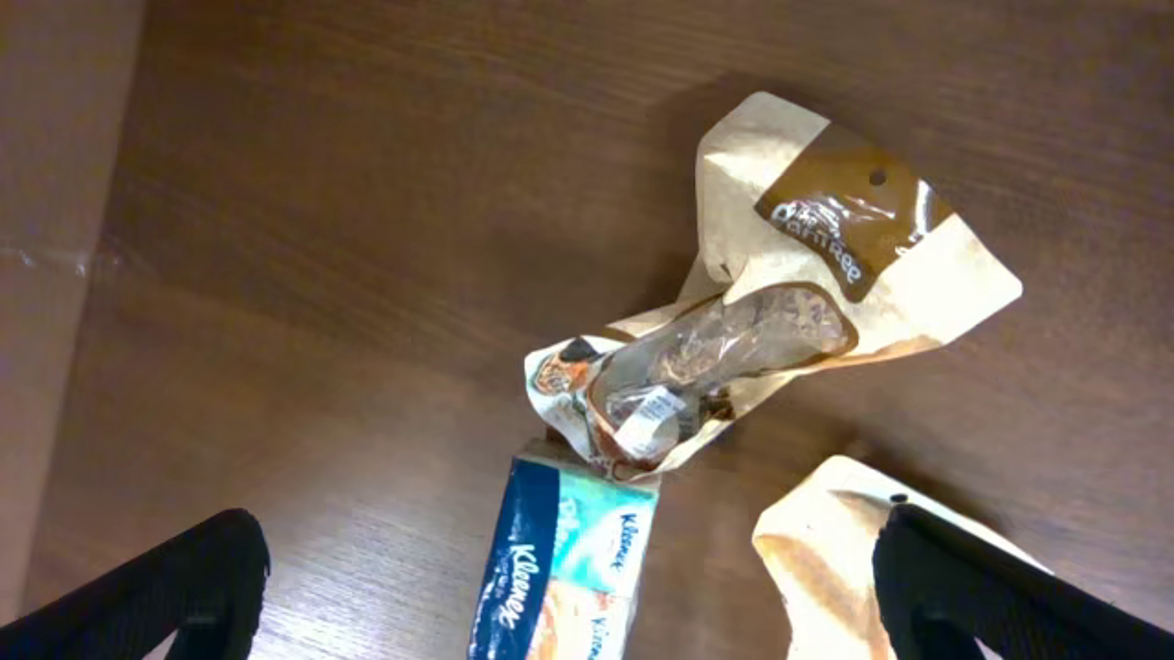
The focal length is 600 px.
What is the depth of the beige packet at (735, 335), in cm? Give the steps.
Real size ≈ 19.8 cm
Endpoints: (599, 466), (908, 171)
Size in the image = sqrt((908 - 599)^2 + (466 - 171)^2) = 427 px
Depth = focal length * real size / size in the image = 600 * 19.8 / 427 = 27.8 cm
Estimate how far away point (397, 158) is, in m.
0.36
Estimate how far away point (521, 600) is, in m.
0.29
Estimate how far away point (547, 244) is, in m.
0.34
